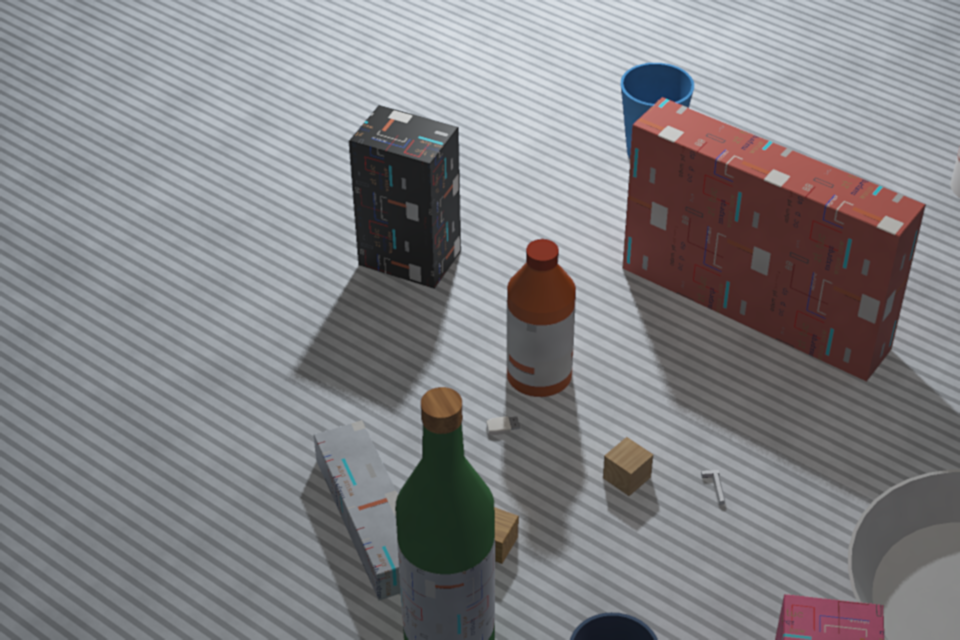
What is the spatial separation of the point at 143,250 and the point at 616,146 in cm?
54.1

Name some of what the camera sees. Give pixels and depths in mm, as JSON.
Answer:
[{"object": "block", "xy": [627, 466], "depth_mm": 1484}, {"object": "box", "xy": [363, 501], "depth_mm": 1450}]

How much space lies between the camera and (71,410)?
1581 millimetres

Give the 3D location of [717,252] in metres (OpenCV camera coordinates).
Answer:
(0.234, -0.066, 1.621)

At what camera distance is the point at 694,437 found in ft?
5.089

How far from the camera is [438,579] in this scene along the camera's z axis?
1.257 meters

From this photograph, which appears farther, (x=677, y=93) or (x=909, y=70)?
(x=909, y=70)

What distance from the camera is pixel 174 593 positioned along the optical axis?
142.5 centimetres

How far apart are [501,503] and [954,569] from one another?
40.1 centimetres

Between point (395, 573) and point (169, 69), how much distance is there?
83.5 cm

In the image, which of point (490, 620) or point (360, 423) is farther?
point (360, 423)

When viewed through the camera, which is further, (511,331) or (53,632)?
(511,331)

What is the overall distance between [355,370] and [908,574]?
55.6 cm

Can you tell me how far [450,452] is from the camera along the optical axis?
119.1 cm

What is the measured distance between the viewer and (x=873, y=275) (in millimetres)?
1516

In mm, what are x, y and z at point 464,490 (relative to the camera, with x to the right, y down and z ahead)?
(-11, 126, 1217)

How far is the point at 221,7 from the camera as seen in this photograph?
2.079m

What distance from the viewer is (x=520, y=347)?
1551mm
